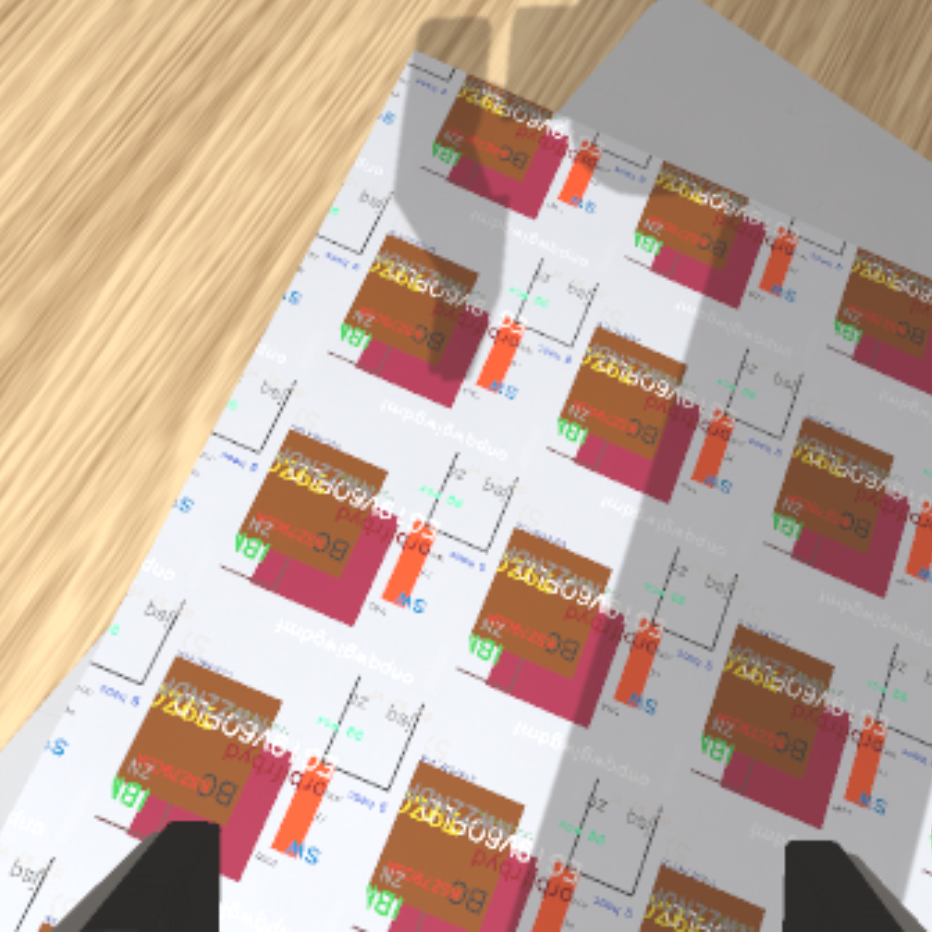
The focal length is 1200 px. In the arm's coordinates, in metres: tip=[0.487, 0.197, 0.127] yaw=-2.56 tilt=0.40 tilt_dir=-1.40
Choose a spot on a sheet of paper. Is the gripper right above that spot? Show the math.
Sheet of paper: pixel (608, 570)
Going straight down, the gripper lands at: (406, 885)
Gap right in the image ~ 0.042 m
Gap up in the image ~ 0.067 m
Image right, in the arm's axes = (cos(yaw), sin(yaw)) = (cos(-2.56), sin(-2.56)) = (-0.836, -0.549)
Image up, in the arm's axes = (-sin(yaw), cos(yaw)) = (0.549, -0.836)
Move = gap right * image right + gap up * image up = 0.042 * (-0.836, -0.549) + 0.067 * (0.549, -0.836) = (0.002, -0.079) m
Target = tip + move = (0.487, 0.197) + (0.002, -0.079) = (0.489, 0.118) m
Length of the move = sqrt(0.002**2 + (-0.079)**2) = 0.079 m
Lined up (within 0.02 m)? 0.079 >= 0.02, so no
